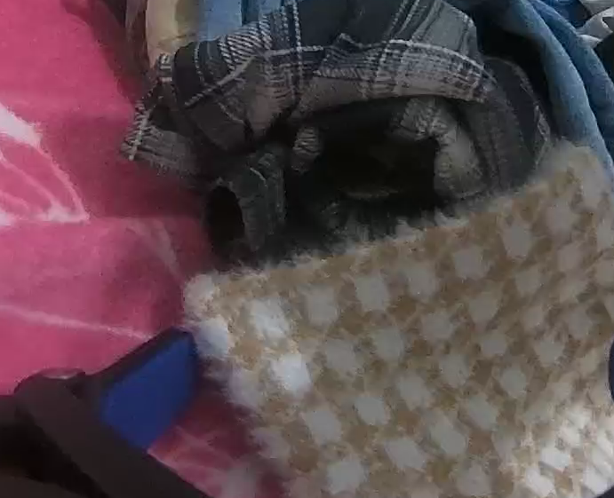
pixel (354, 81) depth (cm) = 14.8
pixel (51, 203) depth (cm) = 16.7
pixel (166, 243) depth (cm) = 17.7
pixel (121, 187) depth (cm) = 18.3
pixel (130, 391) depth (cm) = 11.3
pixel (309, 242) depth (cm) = 16.6
